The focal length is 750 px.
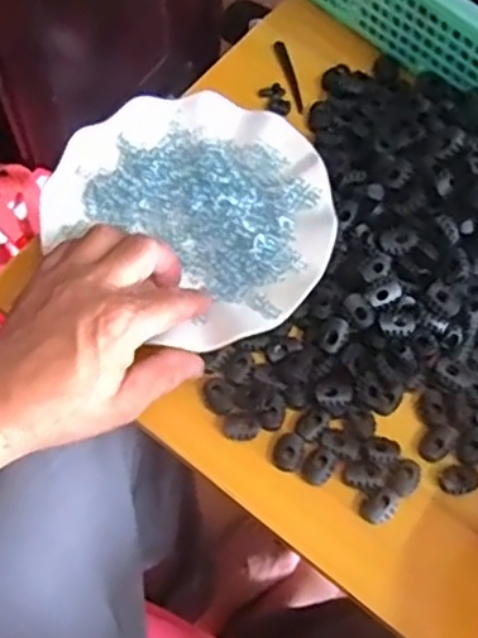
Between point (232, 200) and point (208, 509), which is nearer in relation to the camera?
point (232, 200)

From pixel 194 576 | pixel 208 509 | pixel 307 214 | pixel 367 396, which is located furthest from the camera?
pixel 208 509

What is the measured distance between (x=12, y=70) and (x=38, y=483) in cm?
47.4

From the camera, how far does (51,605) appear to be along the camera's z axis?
459 millimetres

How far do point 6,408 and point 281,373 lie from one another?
0.167 m

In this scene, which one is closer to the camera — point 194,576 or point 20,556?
point 20,556

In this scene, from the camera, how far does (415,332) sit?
455mm

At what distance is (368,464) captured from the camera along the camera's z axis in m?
0.430

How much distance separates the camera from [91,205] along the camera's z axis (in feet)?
1.606

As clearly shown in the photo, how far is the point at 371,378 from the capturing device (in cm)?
44.8

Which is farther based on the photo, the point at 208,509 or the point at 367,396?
the point at 208,509

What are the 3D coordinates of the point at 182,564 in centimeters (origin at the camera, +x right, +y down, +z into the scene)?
(-5.4, 23.8, 70.8)

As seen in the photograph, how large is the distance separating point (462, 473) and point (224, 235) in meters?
0.205

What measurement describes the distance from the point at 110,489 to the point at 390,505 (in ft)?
0.607

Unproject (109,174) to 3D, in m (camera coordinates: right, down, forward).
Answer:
(-0.087, -0.096, 0.499)

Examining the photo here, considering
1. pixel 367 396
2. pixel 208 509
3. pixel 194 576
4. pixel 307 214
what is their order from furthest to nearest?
pixel 208 509, pixel 194 576, pixel 307 214, pixel 367 396

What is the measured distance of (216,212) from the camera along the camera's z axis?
0.489 meters

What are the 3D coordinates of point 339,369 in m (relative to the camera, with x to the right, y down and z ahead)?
(0.060, 0.031, 0.450)

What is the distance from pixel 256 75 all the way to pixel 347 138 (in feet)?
0.301

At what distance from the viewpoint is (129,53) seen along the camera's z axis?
0.908 m

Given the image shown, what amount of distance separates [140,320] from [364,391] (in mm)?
140

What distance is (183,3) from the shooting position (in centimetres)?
92.9

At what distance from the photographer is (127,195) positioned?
1.617ft
